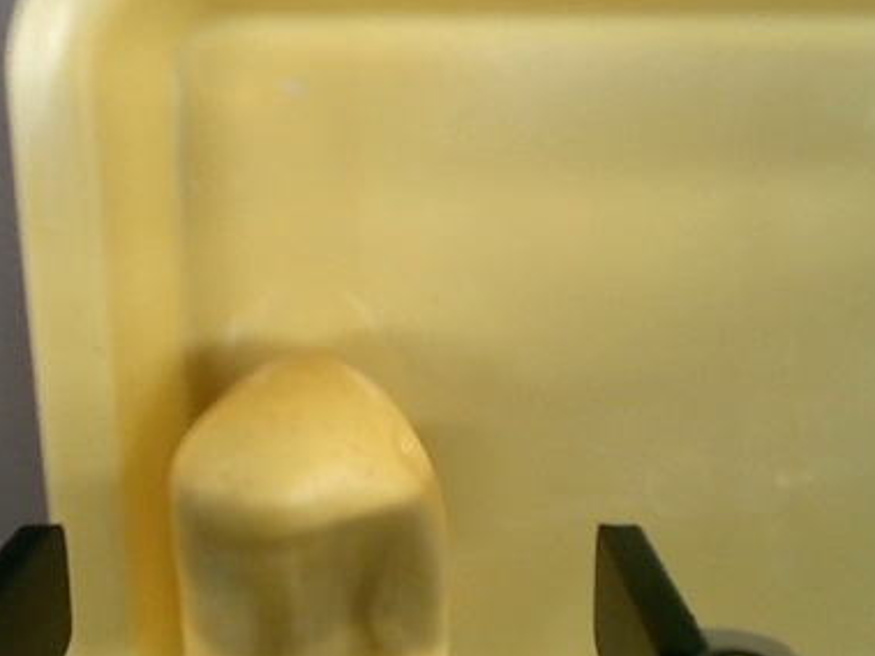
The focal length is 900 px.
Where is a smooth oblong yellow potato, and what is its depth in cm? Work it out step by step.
Pixel: (310, 569)
Edge pixels: (179, 581), (447, 566)
Span in the image = √((447 − 179)² + (581 − 566)²) = 268 px
Actual span ≈ 5.3 cm
Distance = focal length × actual span / span in the image = 900 × 5.3 / 268 = 17.8 cm
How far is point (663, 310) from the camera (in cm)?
20.5
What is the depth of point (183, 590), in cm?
17.5
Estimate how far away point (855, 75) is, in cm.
19.9
